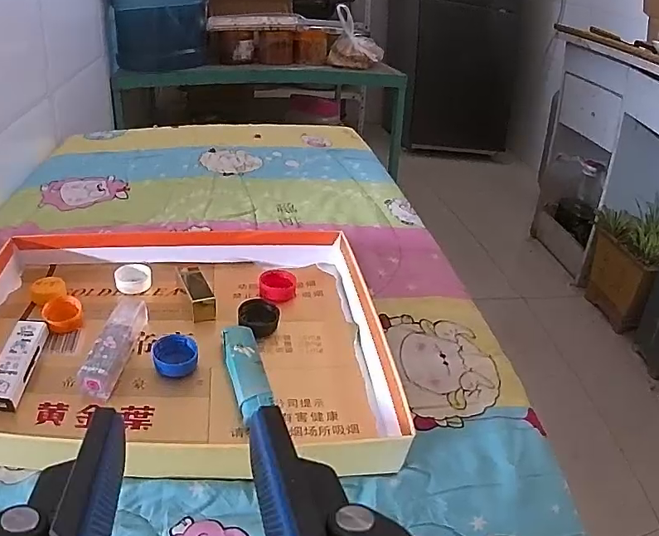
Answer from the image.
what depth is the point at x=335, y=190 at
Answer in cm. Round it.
62
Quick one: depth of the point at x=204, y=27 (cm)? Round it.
127
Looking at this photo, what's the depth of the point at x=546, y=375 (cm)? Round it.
118
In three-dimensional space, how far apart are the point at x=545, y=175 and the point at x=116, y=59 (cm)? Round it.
148
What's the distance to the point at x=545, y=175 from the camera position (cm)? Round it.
173
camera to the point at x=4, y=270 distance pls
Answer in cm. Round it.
37
